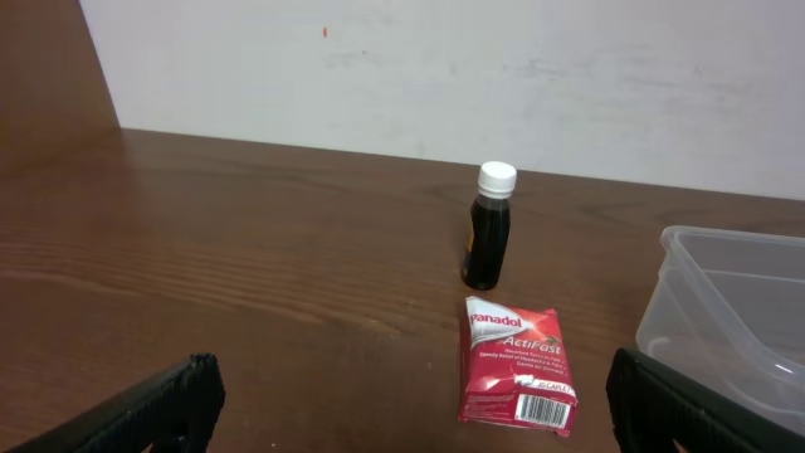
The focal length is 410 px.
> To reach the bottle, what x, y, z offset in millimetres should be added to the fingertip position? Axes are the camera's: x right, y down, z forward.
68, -2, 261
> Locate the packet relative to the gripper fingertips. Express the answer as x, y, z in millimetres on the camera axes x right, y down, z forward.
70, 62, 154
